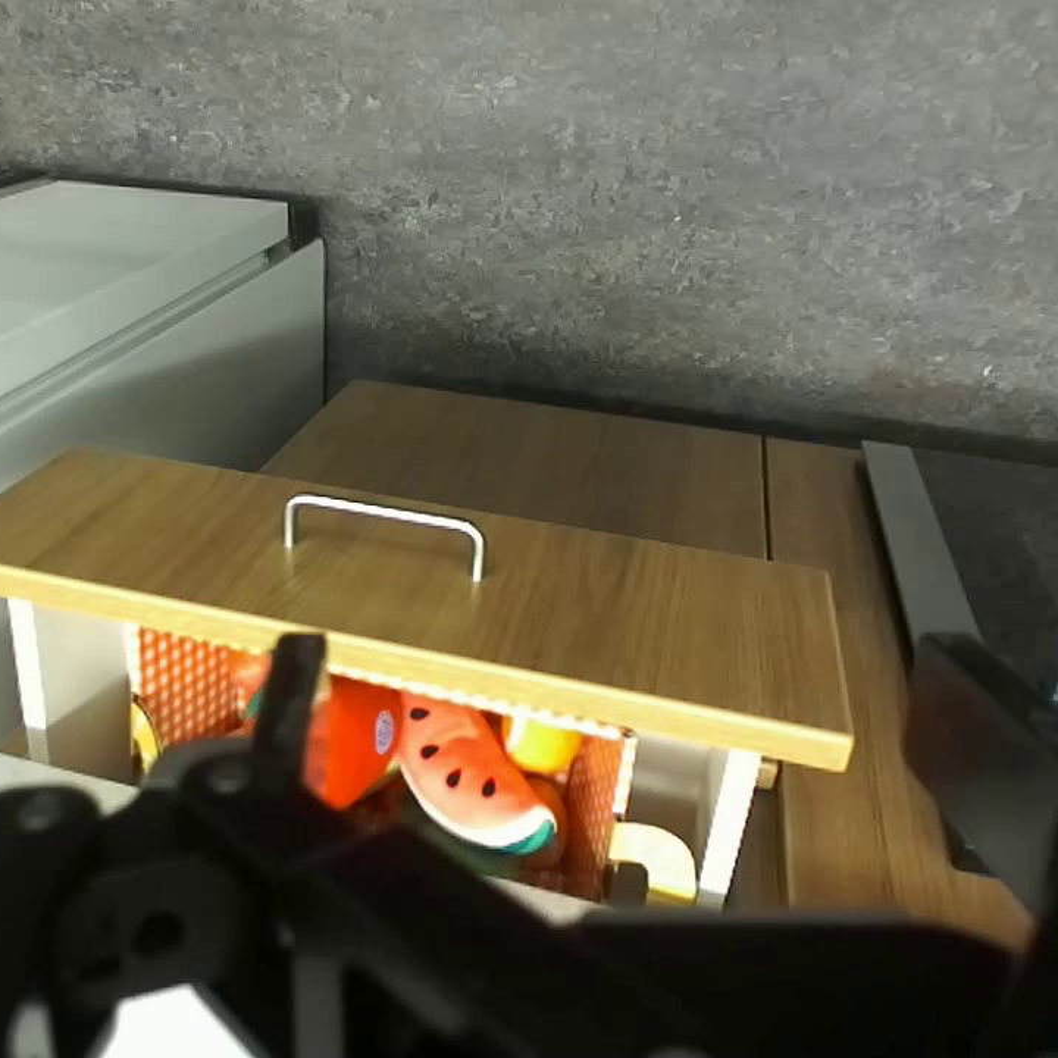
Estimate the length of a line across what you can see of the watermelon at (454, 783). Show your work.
Physical span ≈ 5.1 cm
Opposite edges: (422, 806), (503, 750)
Span in the image = √((503 - 422)² + (806 - 750)²) = 98 px
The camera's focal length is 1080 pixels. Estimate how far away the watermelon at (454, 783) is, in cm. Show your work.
Distance = focal length · physical span / span in the image = 1080 · 5.1 / 98 = 56.2 cm
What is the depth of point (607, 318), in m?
1.23
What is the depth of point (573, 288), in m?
1.23
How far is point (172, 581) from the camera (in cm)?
52.5
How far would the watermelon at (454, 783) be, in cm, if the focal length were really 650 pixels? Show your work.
Distance = focal length · physical span / span in the image = 650 · 5.1 / 98 = 33.8 cm
